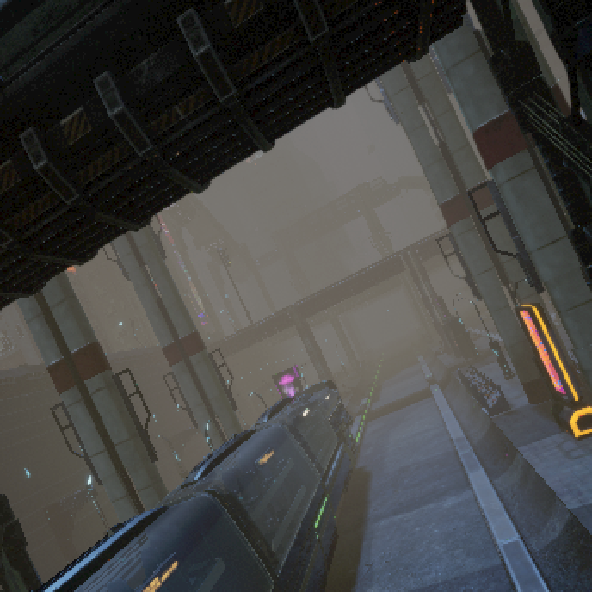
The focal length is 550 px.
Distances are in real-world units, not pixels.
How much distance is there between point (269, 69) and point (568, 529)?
536 inches

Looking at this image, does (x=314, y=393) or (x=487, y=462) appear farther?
(x=314, y=393)

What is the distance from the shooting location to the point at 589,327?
15.9 meters

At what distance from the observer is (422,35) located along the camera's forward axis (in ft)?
28.7

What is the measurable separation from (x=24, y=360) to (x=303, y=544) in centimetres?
4992

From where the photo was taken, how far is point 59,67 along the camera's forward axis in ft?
25.0

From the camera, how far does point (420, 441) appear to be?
33.3 m

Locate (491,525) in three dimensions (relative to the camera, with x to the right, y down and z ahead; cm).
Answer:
(581, 698, 1644)

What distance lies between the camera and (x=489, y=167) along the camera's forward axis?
16658 millimetres

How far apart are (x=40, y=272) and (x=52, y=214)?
2.04m

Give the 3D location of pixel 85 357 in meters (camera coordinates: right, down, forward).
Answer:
(-7.48, 2.19, 18.62)

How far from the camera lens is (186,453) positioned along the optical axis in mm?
50195

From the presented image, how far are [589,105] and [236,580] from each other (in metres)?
11.3

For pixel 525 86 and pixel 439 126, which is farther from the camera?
pixel 439 126

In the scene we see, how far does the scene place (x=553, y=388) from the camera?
22016 mm

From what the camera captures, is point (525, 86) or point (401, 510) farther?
point (401, 510)

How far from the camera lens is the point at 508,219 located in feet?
54.6

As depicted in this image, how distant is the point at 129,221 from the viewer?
969 centimetres

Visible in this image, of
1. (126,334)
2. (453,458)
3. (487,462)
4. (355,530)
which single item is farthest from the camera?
(126,334)

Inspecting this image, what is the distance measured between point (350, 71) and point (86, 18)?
3693 millimetres

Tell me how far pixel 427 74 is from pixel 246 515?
841 inches

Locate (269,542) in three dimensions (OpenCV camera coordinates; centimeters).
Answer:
(-77, 722, 1510)

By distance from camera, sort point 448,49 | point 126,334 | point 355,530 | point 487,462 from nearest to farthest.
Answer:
point 448,49 < point 355,530 < point 487,462 < point 126,334
